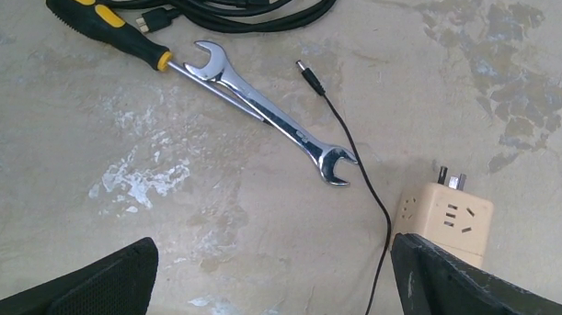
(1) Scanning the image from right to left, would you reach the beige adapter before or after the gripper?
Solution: Before.
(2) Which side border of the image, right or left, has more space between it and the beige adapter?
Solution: Left.
